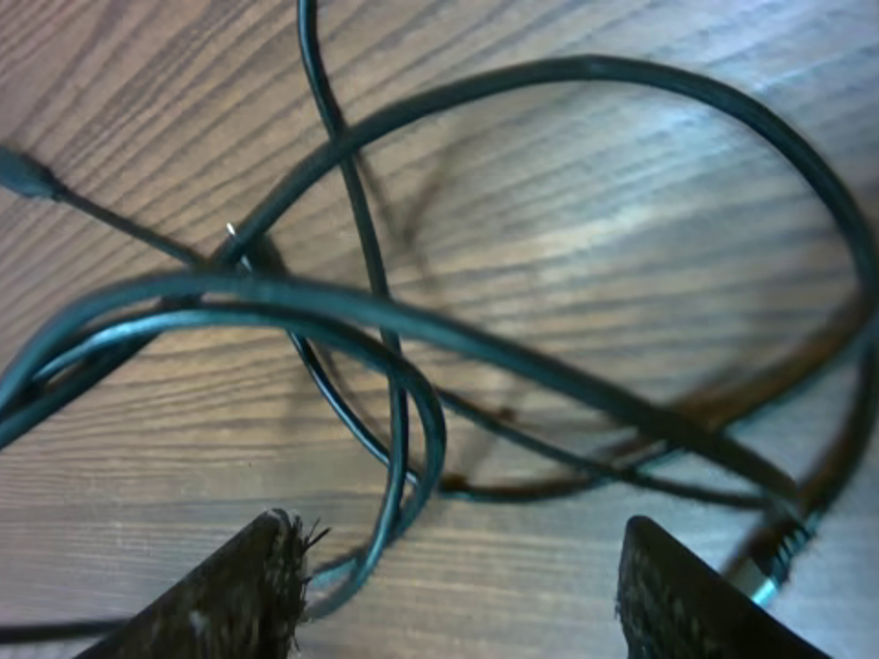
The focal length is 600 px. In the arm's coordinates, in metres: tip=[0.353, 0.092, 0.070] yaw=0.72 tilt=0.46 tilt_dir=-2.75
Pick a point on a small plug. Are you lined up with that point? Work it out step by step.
Small plug: at (8, 167)
Going straight down, the gripper lands at: (593, 378)
Gap right in the image ≈ -0.258 m
Gap up in the image ≈ 0.055 m
Image right, in the arm's axes = (cos(yaw), sin(yaw)) = (cos(0.72), sin(0.72)) = (0.752, 0.659)
Image up, in the arm's axes = (-sin(yaw), cos(yaw)) = (-0.659, 0.752)
Move = gap right * image right + gap up * image up = -0.258 * (0.752, 0.659) + 0.055 * (-0.659, 0.752) = (-0.230, -0.129) m
Goal = tip + move = (0.353, 0.092) + (-0.230, -0.129) = (0.123, -0.037) m
Length of the move = sqrt((-0.230)^2 + (-0.129)^2) = 0.264 m
Lined up (within 0.02 m)? 0.264 >= 0.02, so no
